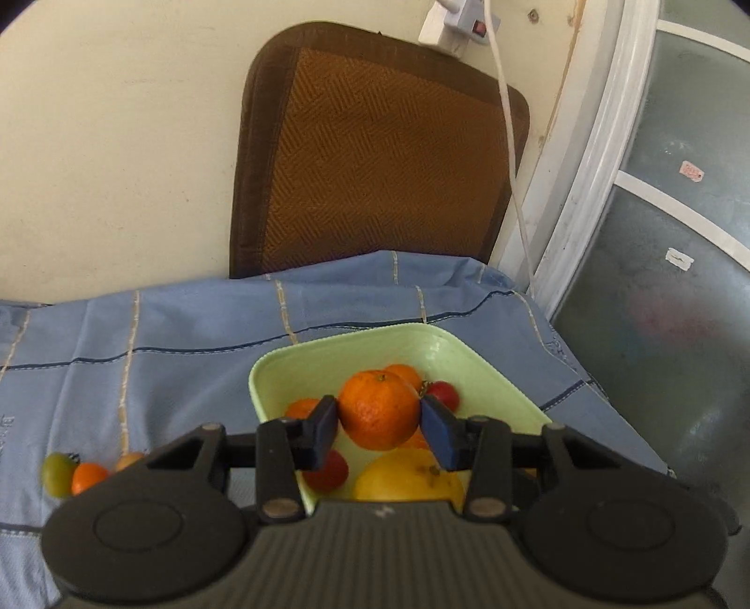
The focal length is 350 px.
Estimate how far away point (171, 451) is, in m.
0.08
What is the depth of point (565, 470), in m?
0.07
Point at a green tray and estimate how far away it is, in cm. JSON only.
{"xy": [313, 368], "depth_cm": 24.7}
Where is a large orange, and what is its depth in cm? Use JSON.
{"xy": [378, 409], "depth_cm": 13.5}
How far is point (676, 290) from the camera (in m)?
0.34
